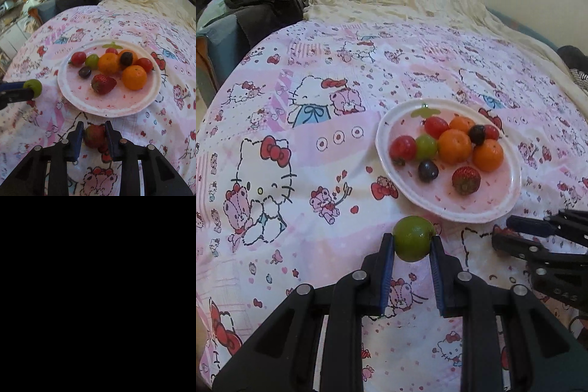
the pink cartoon-print cloth located at 289,150 range from camera (inches):
7
closer one (the point at 410,132, the white plate located at 513,193):
white plate located at 513,193
the point at 363,40 z-depth (inches):
14
sensor-to-point at 492,218 distance (inches):
7
the point at 290,154 camera distance (inches):
7
camera-to-point at 403,189 distance (inches):
7
depth reading for the point at 309,140 (inches):
8
